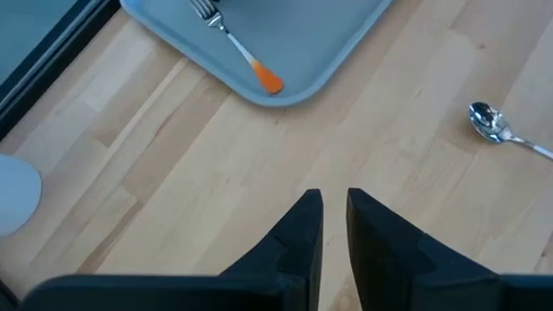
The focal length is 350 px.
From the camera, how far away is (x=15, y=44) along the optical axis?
5.619 feet

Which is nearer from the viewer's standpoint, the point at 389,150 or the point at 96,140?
the point at 389,150

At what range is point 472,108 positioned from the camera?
0.357 metres

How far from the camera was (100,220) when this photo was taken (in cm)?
42.4

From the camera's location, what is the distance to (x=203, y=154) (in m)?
0.425

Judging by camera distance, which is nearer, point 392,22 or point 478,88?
point 478,88

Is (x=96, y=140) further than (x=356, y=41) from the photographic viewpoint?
Yes

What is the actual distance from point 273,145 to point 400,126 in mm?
146

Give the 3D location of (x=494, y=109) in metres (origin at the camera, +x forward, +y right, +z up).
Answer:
(0.370, 0.241, 0.051)

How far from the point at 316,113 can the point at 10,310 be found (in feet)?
1.311

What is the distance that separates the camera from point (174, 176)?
42.3 centimetres

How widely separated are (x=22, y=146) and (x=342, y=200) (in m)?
0.421

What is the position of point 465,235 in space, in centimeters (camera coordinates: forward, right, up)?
(34.2, 18.9, -8.0)

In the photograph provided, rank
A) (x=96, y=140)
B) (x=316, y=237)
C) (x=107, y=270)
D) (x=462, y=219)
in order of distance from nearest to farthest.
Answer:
1. (x=316, y=237)
2. (x=462, y=219)
3. (x=107, y=270)
4. (x=96, y=140)

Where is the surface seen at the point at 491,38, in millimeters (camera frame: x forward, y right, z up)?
(397, 256, 139)

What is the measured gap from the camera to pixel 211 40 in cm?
47.1

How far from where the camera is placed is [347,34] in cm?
43.5

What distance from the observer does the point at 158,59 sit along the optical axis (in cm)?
48.0

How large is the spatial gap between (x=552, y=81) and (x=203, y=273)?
1.436 ft

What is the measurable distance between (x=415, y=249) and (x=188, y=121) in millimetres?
404

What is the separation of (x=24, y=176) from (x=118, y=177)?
11.0 centimetres

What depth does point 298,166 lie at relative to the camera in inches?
15.64

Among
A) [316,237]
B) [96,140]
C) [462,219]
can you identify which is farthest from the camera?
[96,140]
